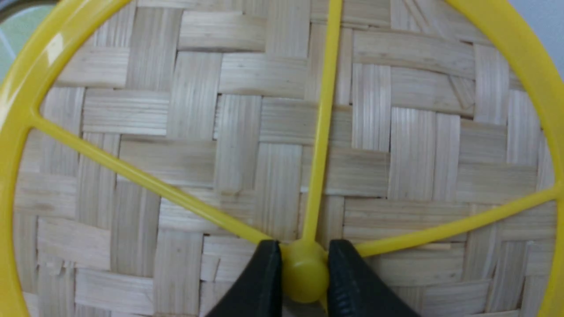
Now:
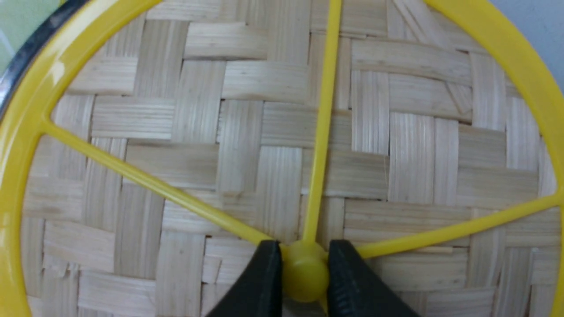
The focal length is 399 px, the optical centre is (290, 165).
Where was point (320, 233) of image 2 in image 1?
moved
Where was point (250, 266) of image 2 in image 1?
on the gripper
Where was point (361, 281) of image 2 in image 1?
on the gripper
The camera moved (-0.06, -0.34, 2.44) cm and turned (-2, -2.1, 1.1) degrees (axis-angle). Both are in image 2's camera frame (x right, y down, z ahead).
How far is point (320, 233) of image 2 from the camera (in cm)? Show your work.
Match in image 1: it moved, so can't triangulate
Depth ≈ 11.4 cm
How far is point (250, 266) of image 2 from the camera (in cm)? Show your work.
Match in image 1: it moves with the camera, so can't triangulate
Depth ≈ 9.7 cm
